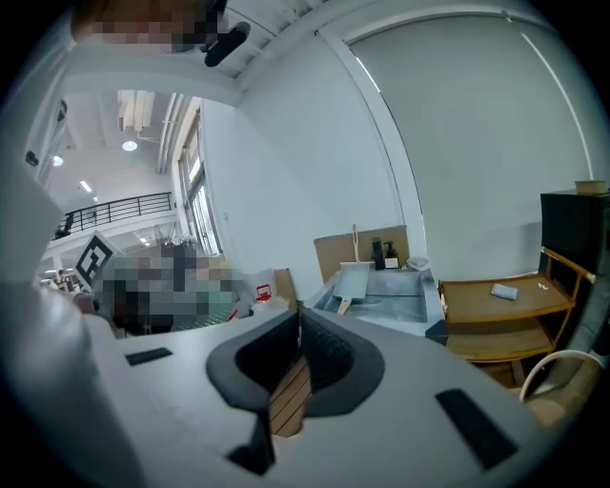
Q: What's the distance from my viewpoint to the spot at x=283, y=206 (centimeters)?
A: Maybe 114 centimeters.
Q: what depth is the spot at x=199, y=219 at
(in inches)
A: Depth: 123 inches.
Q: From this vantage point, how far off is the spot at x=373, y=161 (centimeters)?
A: Looks like 70 centimeters.
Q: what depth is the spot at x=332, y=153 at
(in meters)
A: It's about 0.82 meters away.
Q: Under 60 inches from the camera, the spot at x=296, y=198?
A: yep
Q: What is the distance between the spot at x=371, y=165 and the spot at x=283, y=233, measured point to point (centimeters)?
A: About 83 centimeters apart.
